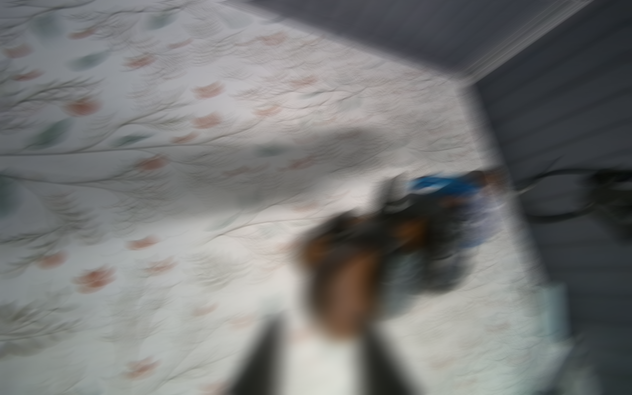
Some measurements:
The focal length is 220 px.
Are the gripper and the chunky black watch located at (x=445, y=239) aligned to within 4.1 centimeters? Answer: no
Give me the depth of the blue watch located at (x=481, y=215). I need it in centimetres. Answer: 17.5 centimeters
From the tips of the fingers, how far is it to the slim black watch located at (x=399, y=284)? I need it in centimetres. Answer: 6.1 centimeters
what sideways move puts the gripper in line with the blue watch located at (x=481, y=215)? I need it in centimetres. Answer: 13.1 centimeters right
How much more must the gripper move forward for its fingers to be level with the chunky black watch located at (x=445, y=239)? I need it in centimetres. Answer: 5.1 centimeters
